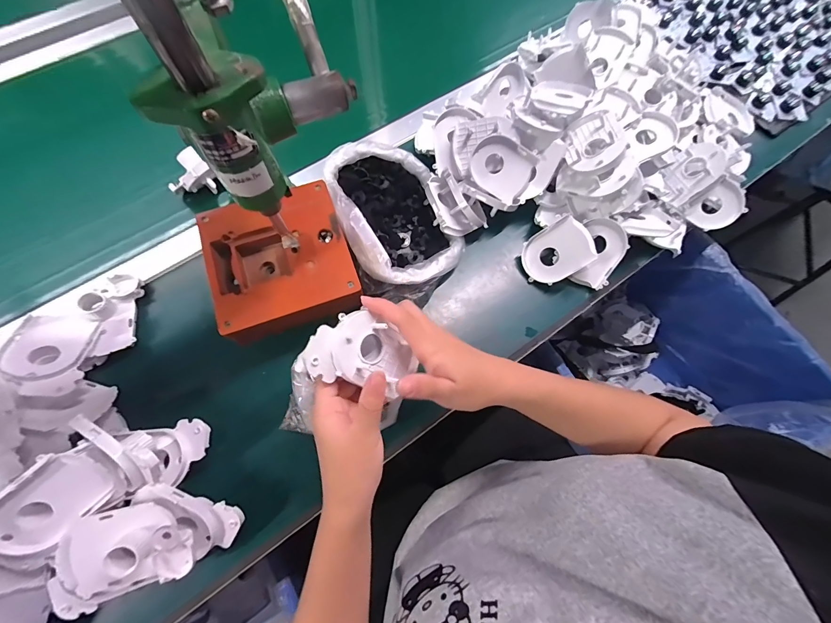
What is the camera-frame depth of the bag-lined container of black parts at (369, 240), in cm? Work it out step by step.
Opposite edges: (355, 141), (426, 281)
True span parallel to the image plane ≈ 20.3 cm
Span in the image = √((426 − 355)² + (281 − 141)²) = 157 px
Focal length ≈ 350 px
Depth = focal length × true span ÷ span in the image = 350 × 20.3 ÷ 157 = 45.3 cm
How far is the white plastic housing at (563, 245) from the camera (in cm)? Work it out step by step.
Opposite edges: (524, 271), (588, 231)
True span parallel to the image plane ≈ 9.6 cm
Span in the image = √((588 − 524)² + (271 − 231)²) = 75 px
Depth = focal length × true span ÷ span in the image = 350 × 9.6 ÷ 75 = 44.8 cm
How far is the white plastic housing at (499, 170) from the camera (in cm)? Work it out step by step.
Opposite edges: (475, 149), (528, 184)
True span parallel to the image plane ≈ 8.2 cm
Span in the image = √((528 − 475)² + (184 − 149)²) = 64 px
Depth = focal length × true span ÷ span in the image = 350 × 8.2 ÷ 64 = 44.8 cm
